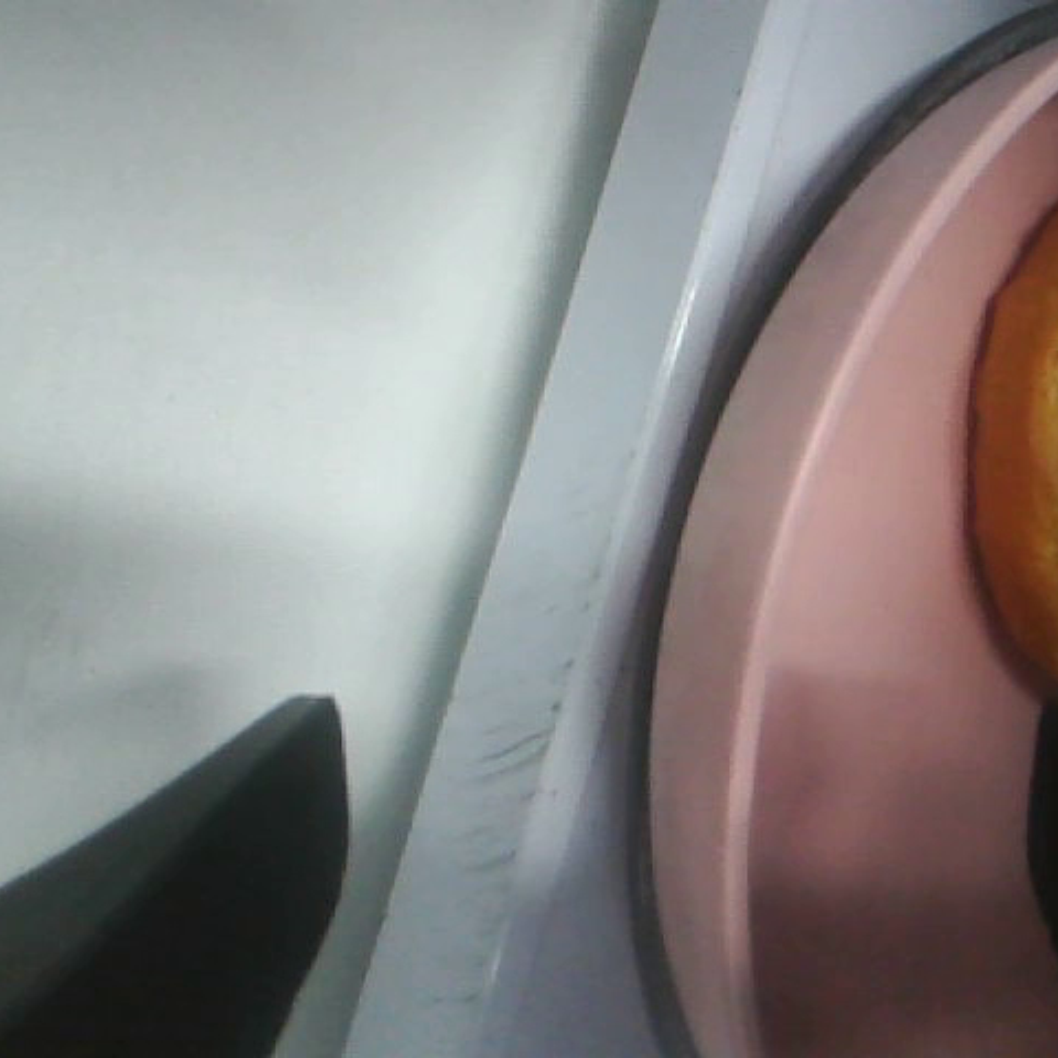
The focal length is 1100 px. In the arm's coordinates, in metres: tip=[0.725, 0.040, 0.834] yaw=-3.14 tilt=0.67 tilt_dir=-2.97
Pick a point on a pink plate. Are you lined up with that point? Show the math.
Pink plate: at (843, 732)
Going straight down, the gripper lands at: (696, 772)
Gap right in the picture: about 0.051 m
Gap up in the picture: about -0.021 m, ignoring height (the point only appears above the landing spot because of the viewpoint)
Picture right, in the arm's axes = (cos(yaw), sin(yaw)) = (cos(-3.14), sin(-3.14)) = (-1.000, -0.002)
Picture up, in the arm's axes = (-sin(yaw), cos(yaw)) = (0.002, -1.000)
Move = gap right * picture right + gap up * picture up = 0.051 * (-1.000, -0.002) + (-0.021) * (0.002, -1.000) = (-0.051, 0.021) m
Target = tip + move = (0.725, 0.040) + (-0.051, 0.021) = (0.674, 0.061) m
Length of the move = sqrt((-0.051)^2 + 0.021^2) = 0.055 m
Lined up (within 0.02 m)? 0.055 >= 0.02, so no
